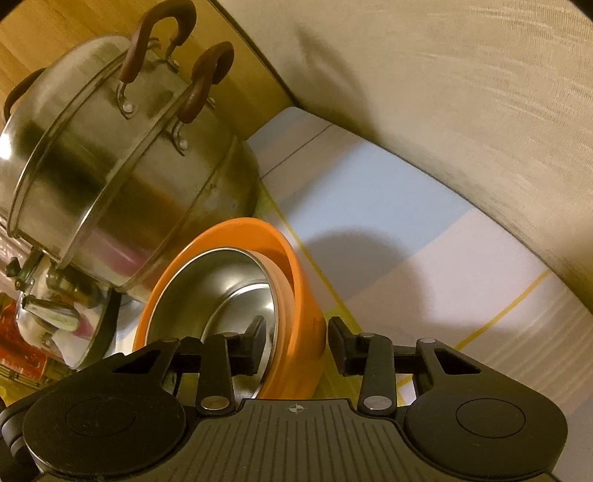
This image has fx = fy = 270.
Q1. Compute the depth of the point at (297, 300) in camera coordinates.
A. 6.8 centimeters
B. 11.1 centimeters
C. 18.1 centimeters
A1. B. 11.1 centimeters

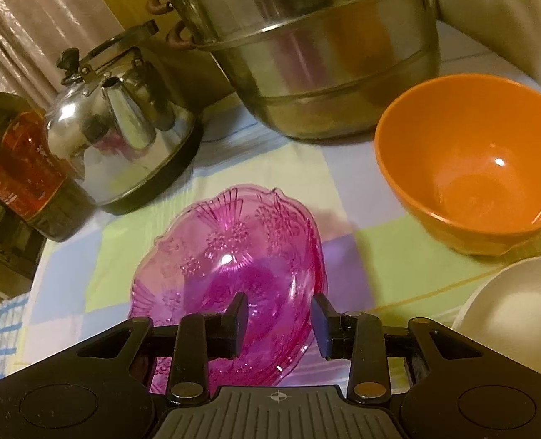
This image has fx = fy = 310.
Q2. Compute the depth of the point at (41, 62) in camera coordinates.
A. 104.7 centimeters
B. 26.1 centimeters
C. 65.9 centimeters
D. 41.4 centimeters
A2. A. 104.7 centimeters

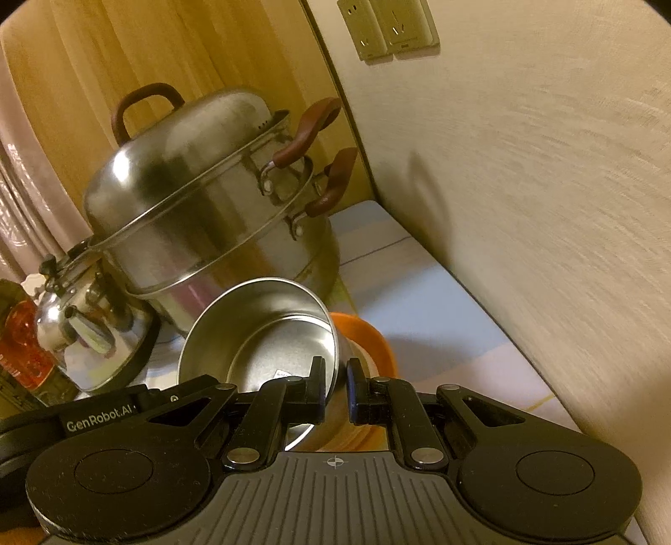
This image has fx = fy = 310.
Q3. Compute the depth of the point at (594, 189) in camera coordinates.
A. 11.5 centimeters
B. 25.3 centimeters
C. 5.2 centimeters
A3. A. 11.5 centimeters

